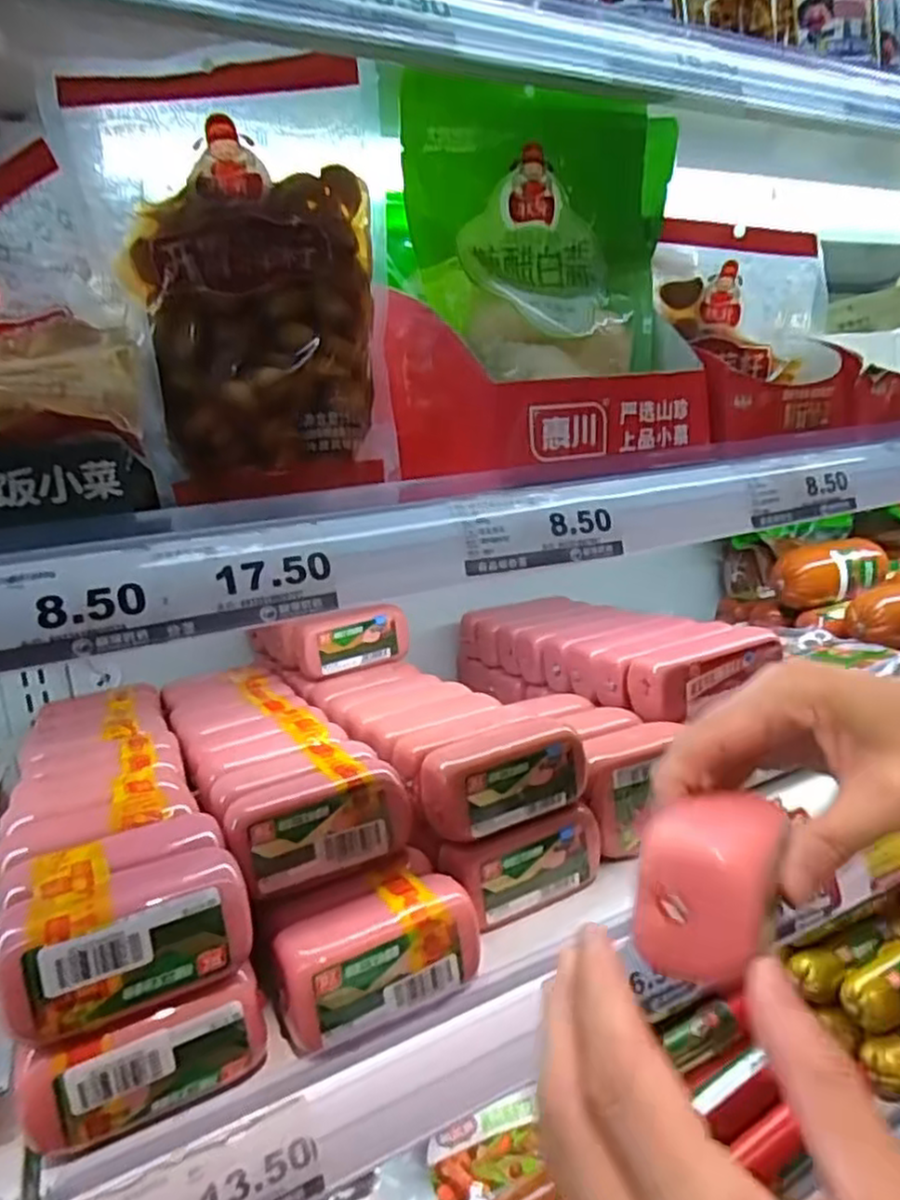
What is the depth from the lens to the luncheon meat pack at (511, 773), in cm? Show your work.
Edge pixels: (419, 806), (583, 744)
Actual size across the view: about 10.6 cm
Size in the image = sqrt((583 - 419)^2 + (806 - 744)^2) = 175 px
Focal length: about 730 px
Distance from the camera = focal length * actual size / size in the image = 730 * 10.6 / 175 = 44.2 cm
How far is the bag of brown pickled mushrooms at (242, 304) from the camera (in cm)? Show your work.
Edge pixels: (231, 43), (231, 500)
Actual size across the view: about 21.8 cm
Size in the image = 500 - 43 = 457 px
Distance from the camera = focal length * actual size / size in the image = 730 * 21.8 / 457 = 34.8 cm
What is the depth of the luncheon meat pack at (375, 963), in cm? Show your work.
Edge pixels: (277, 1006), (477, 914)
Actual size across the view: about 11.0 cm
Size in the image = sqrt((477 - 277)^2 + (1006 - 914)^2) = 220 px
Distance from the camera = focal length * actual size / size in the image = 730 * 11.0 / 220 = 36.5 cm
